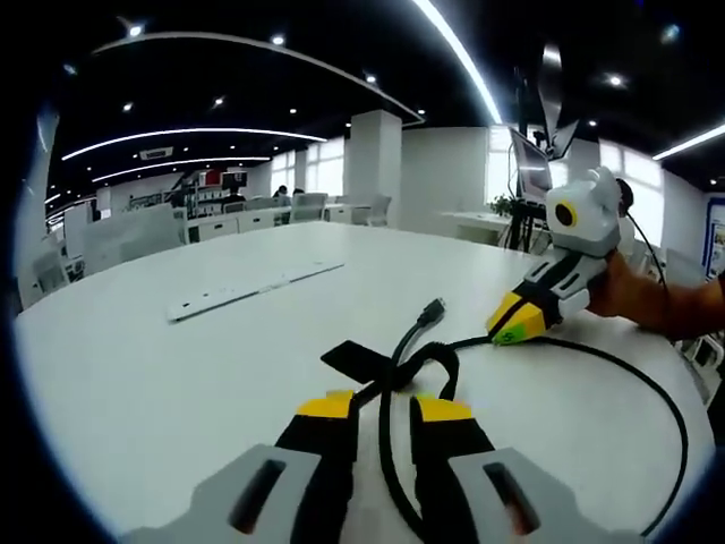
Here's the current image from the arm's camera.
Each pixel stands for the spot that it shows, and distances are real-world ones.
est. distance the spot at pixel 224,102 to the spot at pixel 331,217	3.11 meters
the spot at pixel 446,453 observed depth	0.06 meters
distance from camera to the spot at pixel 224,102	2.61 meters
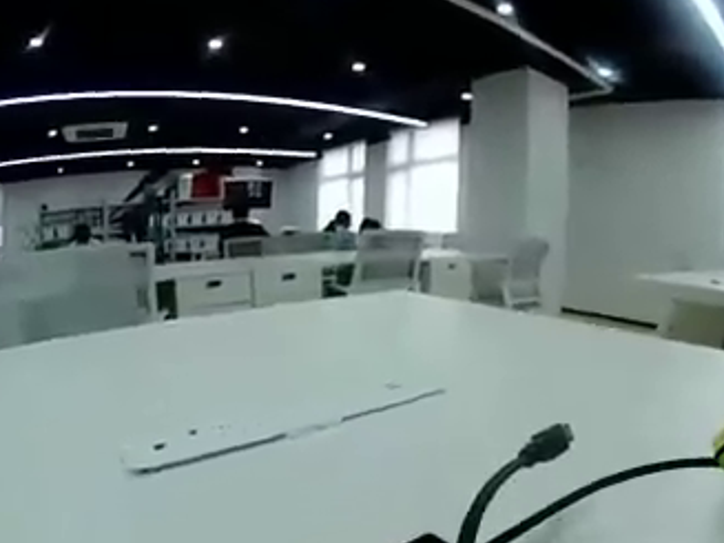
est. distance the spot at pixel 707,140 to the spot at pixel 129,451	5.23 meters
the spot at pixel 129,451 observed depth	0.31 meters
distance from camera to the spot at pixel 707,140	3.73 meters
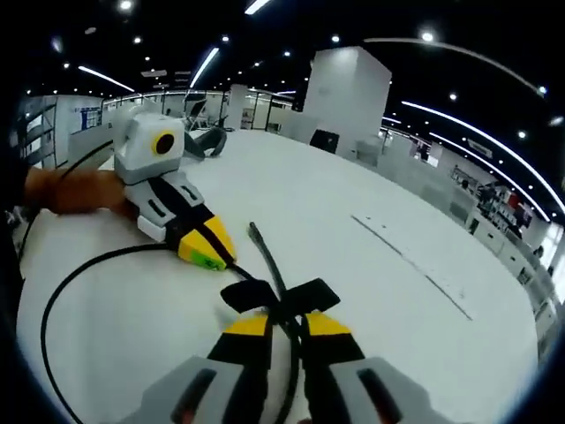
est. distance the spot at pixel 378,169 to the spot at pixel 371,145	0.35 meters
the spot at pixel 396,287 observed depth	0.19 meters
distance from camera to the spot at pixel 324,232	0.26 meters
